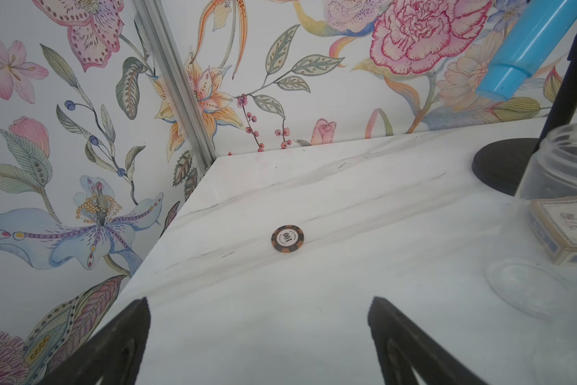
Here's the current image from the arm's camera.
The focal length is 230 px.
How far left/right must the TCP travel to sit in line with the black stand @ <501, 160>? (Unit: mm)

Right: 287 millimetres

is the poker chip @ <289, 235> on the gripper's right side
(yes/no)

Yes

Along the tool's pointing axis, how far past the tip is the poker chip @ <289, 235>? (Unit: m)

0.165 metres

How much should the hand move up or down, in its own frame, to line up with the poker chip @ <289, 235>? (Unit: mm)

Down: 95 millimetres

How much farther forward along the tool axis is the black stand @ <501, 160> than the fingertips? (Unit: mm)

192 millimetres

